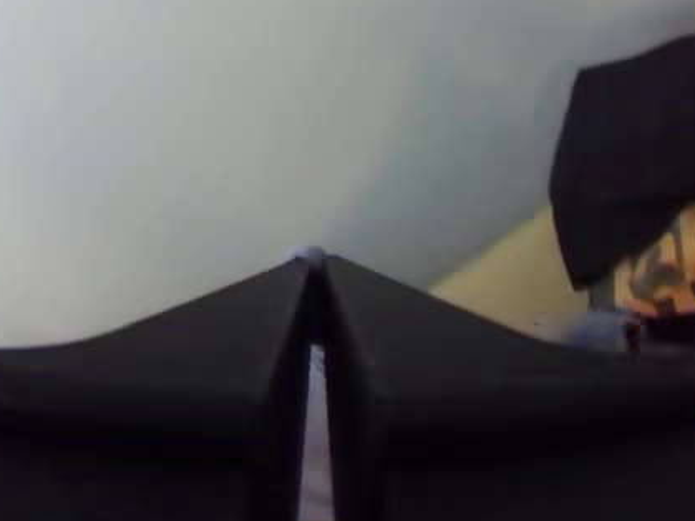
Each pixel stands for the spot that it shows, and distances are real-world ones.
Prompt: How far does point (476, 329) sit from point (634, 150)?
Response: 34.4 cm.

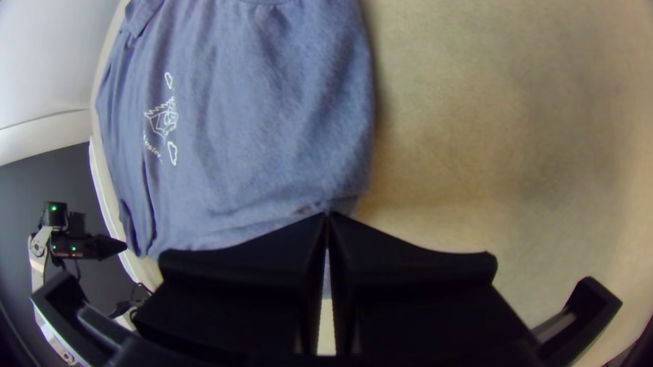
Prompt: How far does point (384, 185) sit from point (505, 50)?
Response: 8.3 cm.

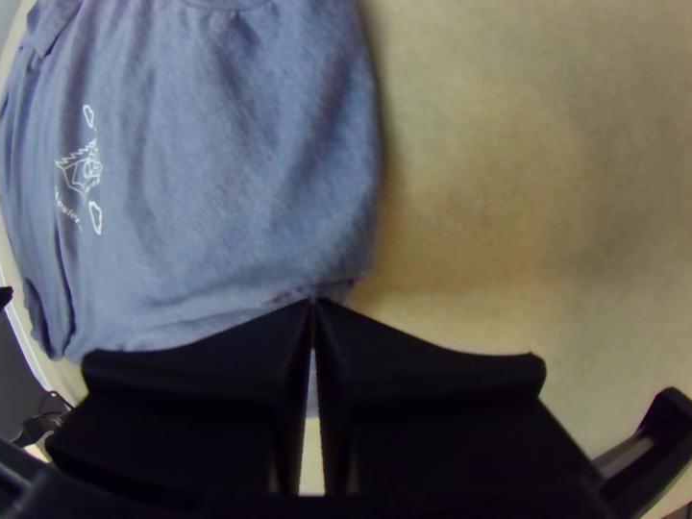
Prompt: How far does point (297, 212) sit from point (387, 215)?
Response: 3.0 cm.

